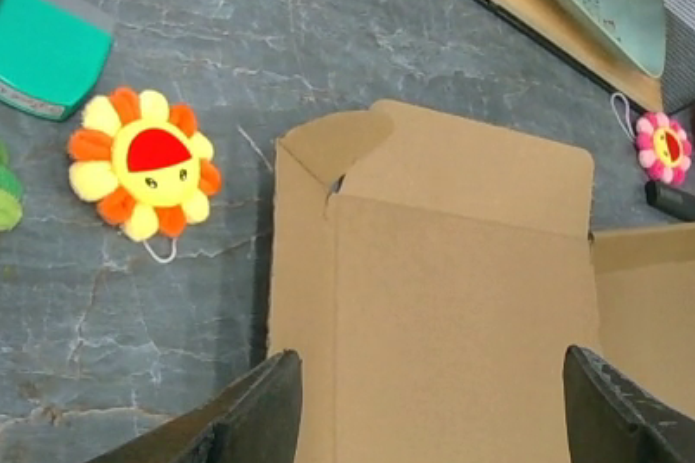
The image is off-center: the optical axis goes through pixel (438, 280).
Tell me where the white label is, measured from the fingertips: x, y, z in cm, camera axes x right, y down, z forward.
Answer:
(-16.2, -9.0, 12.6)
